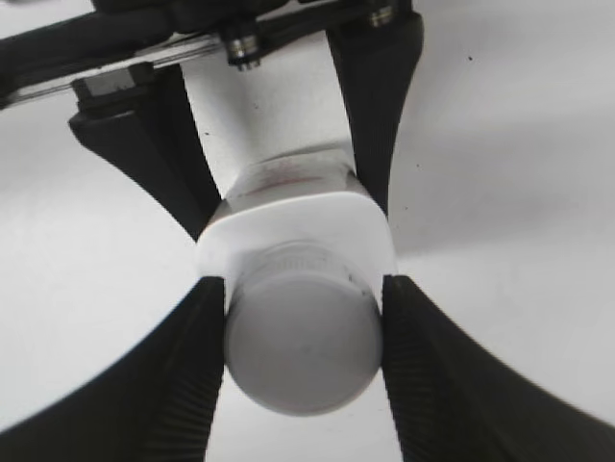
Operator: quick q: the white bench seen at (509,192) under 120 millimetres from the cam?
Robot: No
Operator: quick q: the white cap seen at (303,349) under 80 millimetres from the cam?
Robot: No
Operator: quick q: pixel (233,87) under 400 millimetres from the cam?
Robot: Yes
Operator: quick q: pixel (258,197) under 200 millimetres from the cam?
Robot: Yes
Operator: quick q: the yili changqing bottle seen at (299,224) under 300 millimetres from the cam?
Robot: Yes
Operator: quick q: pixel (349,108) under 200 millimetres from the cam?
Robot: Yes
